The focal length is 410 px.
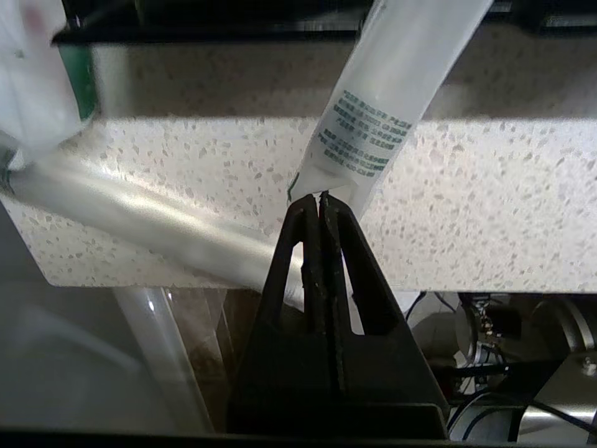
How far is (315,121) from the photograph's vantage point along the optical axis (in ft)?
0.560

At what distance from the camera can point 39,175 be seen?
0.610 ft

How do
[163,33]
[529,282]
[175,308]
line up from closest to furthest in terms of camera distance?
[163,33], [529,282], [175,308]

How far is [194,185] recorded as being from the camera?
19.3cm

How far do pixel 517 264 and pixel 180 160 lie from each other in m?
0.175

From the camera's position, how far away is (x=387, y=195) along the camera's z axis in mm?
189

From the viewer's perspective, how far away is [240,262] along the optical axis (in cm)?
20.6

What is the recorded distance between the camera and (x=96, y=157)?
189mm

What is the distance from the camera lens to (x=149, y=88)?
16.8 cm

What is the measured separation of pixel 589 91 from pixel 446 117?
52 mm

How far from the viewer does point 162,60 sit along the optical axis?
16.1 centimetres

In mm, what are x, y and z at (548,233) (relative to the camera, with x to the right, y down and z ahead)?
(119, 4, 195)

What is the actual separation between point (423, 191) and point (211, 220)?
0.103 metres

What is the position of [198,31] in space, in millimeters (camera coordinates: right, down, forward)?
(-26, -51, 105)

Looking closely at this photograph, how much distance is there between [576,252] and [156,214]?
207mm

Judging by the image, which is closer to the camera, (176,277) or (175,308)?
(176,277)

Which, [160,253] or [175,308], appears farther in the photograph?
[175,308]
